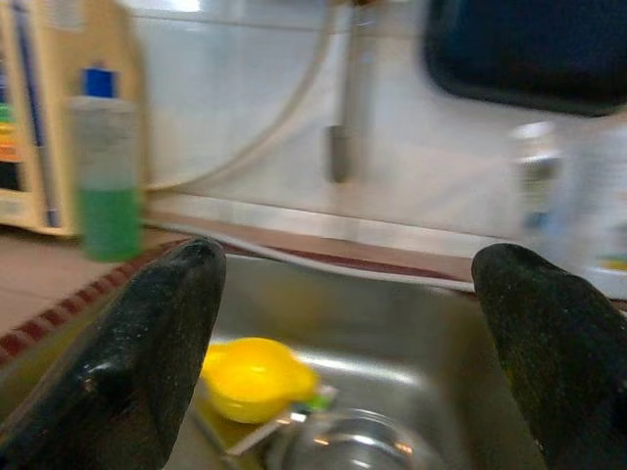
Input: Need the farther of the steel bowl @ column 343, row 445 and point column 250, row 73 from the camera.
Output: I think point column 250, row 73.
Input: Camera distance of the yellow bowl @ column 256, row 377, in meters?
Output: 0.470 m or so.
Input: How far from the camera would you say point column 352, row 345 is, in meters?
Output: About 0.522 m from the camera.
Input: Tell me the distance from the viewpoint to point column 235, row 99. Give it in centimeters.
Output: The depth is 54.6 cm.
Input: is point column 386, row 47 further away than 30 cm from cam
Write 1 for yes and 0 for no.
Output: 1
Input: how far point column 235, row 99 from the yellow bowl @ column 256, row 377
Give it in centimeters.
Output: roughly 37.1 cm
